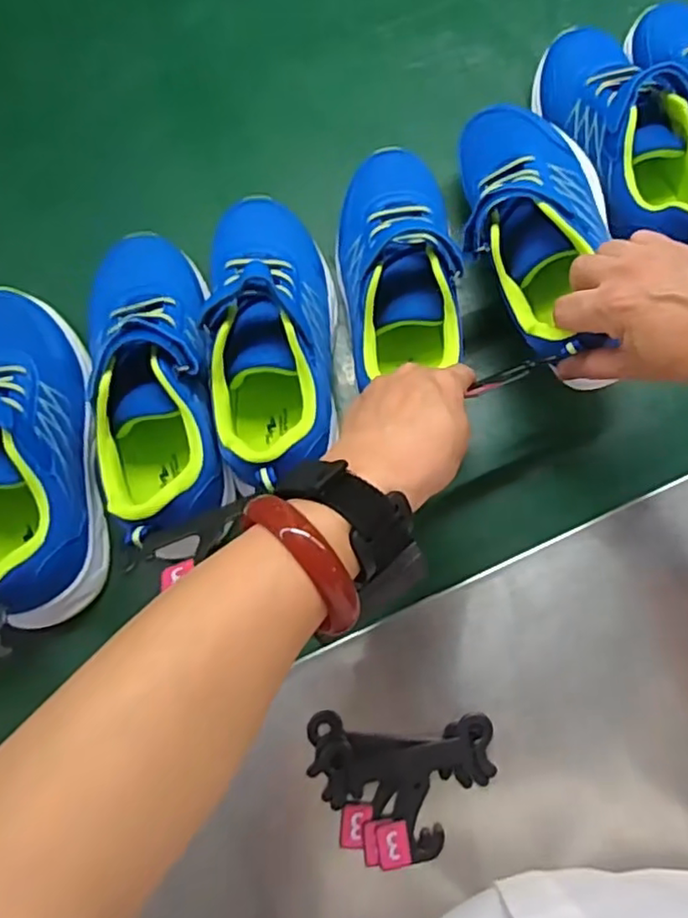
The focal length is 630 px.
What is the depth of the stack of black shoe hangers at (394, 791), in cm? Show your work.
Endpoints: (307, 771), (497, 771)
Real size ≈ 11.6 cm
Size in pixels = 497 - 307 = 190 px
Depth = focal length · real size / size in pixels = 630 · 11.6 / 190 = 38.5 cm
